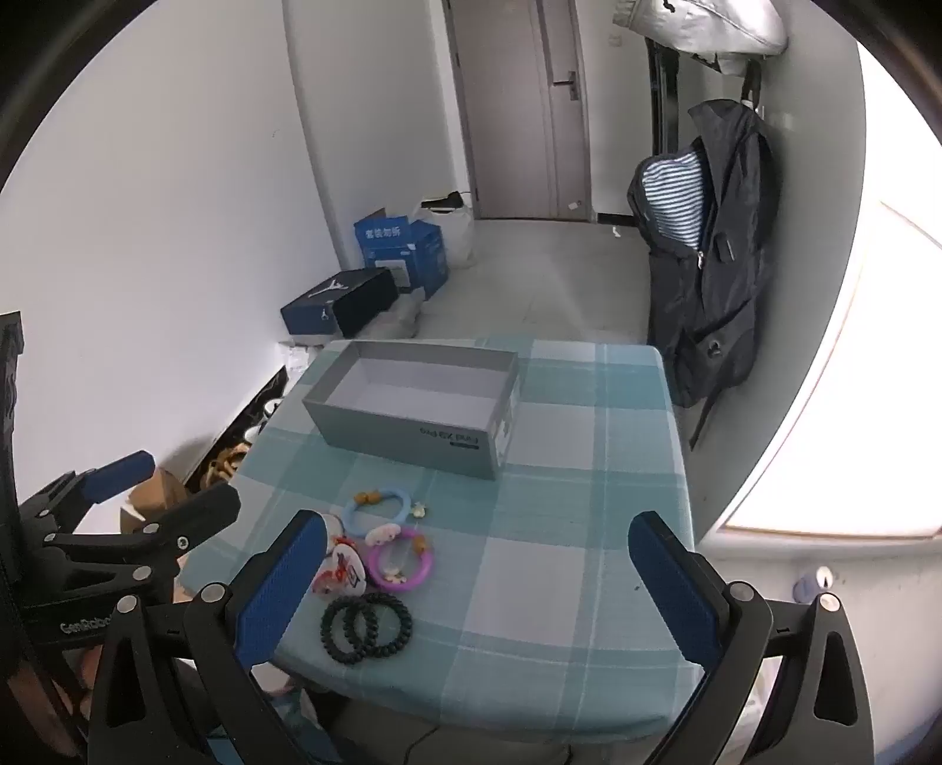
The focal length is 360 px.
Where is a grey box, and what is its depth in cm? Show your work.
Location: (440, 407)
Edge pixels: (398, 461), (422, 343)
Size in pixels = √((422 − 398)² + (461 − 343)²) = 120 px
Real size ≈ 11.7 cm
Distance from the camera = focal length × real size / size in pixels = 360 × 11.7 / 120 = 35.1 cm
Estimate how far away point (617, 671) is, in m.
0.174
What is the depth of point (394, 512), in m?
0.288
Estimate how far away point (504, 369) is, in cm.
33.5
